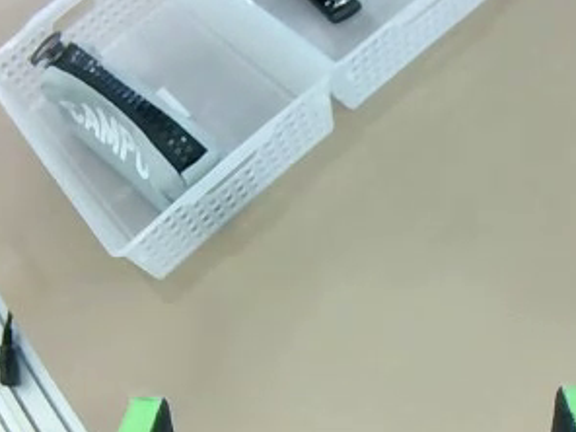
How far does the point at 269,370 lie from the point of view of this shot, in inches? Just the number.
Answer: 19.9
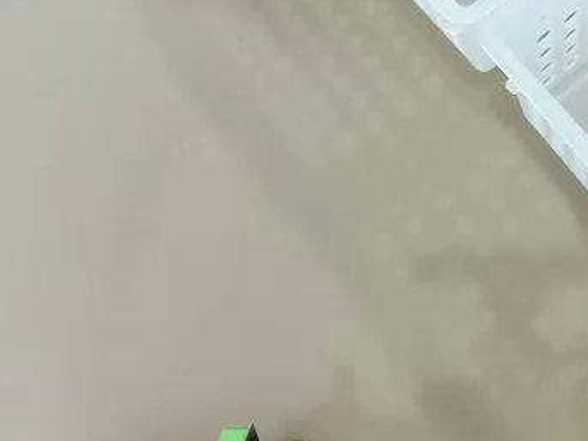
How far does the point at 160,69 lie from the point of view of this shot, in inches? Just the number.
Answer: 12.0
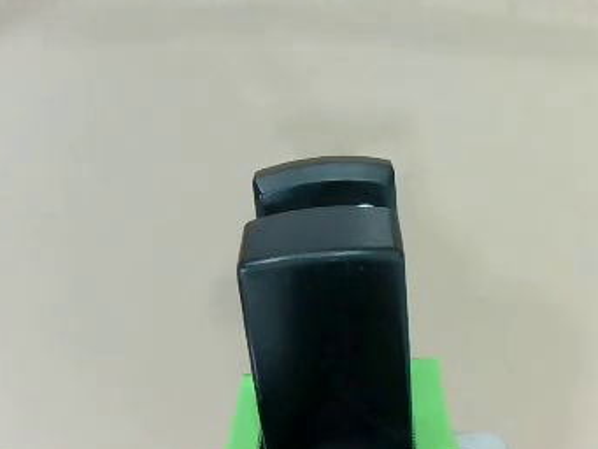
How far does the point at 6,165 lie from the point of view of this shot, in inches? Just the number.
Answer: 16.2
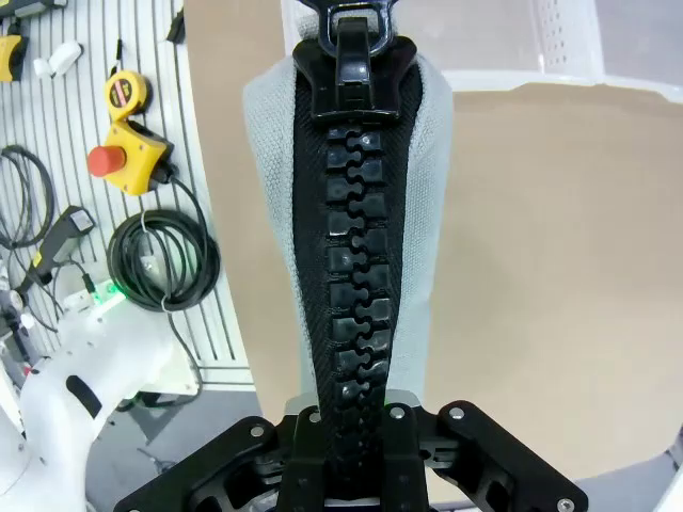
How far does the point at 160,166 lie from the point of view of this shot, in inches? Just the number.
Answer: 17.7
